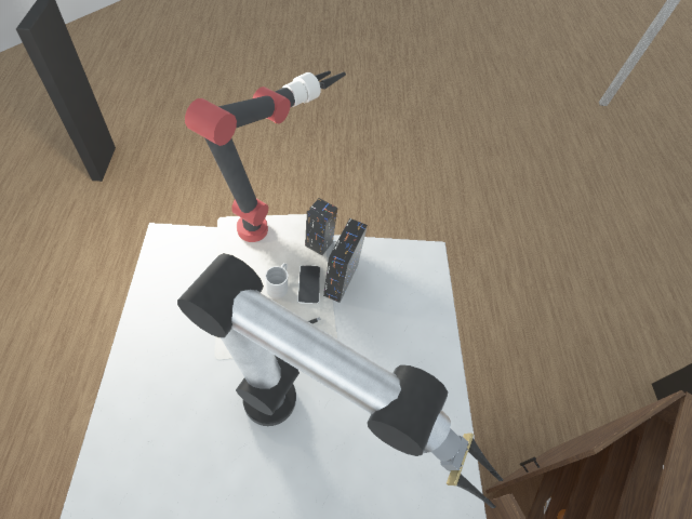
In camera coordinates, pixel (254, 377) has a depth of 1.0 metres.
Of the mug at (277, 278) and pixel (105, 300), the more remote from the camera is pixel (105, 300).
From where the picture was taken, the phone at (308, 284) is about 1.5 metres away.
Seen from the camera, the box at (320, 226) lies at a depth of 1.4 metres.
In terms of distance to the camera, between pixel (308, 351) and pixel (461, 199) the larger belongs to pixel (461, 199).
